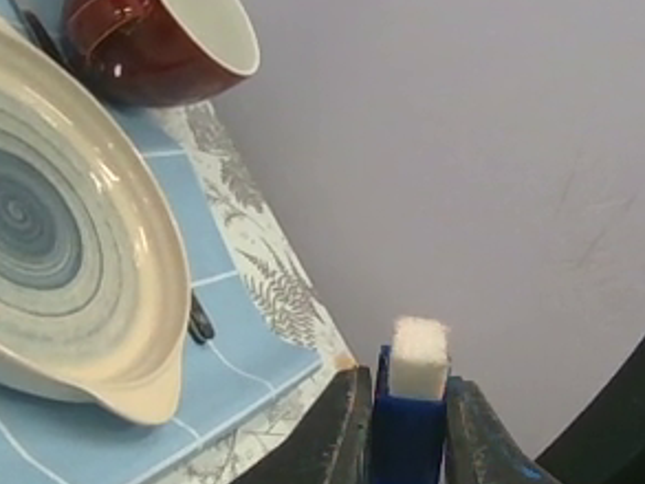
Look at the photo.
Question: How much distance separates the camera from the dark blue cap near (x=403, y=445)? Use cm. A rough figure will do. Reply in plain English.
Answer: The distance from the camera to the dark blue cap near (x=403, y=445) comes out to 14cm.

Question: Next, the distance between the spot at pixel (x=348, y=210) and the dark blue cap near (x=403, y=445). Use cm. A rough figure will do. Reply in plain English.
Answer: The vector from the spot at pixel (x=348, y=210) to the dark blue cap near (x=403, y=445) has a length of 55cm.

Question: Which object lies further away from the lens, the spot at pixel (x=42, y=1) or the spot at pixel (x=492, y=381)? Reply in plain English.
Answer: Between the spot at pixel (x=42, y=1) and the spot at pixel (x=492, y=381), the more distant from the lens is the spot at pixel (x=492, y=381).

Question: Where along the depth axis is the spot at pixel (x=505, y=102), counting from the camera? Use cm. A rough figure will do. Reply in plain English.
Answer: The z-distance from the camera to the spot at pixel (x=505, y=102) is 64cm.

Question: How far off is the spot at pixel (x=496, y=135) from whoever took this picture? Use cm. A rough figure will do. Reply in plain English.
Answer: The distance between the lens and the spot at pixel (x=496, y=135) is 64cm.

Question: Which is farther out, the spot at pixel (x=379, y=410) or the spot at pixel (x=558, y=289)? Reply in plain English.
Answer: For the spot at pixel (x=379, y=410) versus the spot at pixel (x=558, y=289), the deeper object is the spot at pixel (x=558, y=289).

